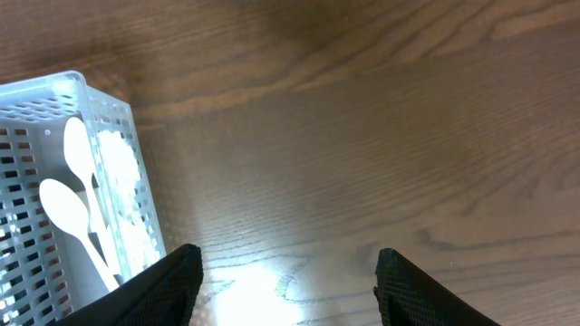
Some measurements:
* **the surface at [539, 35] distance to camera:** 31.7 cm
* **the surface at [461, 119] depth value:** 31.9 cm
* **estimated depth of the surface at [501, 307]:** 33.0 cm
* **the surface at [545, 54] camera depth:** 31.8 cm
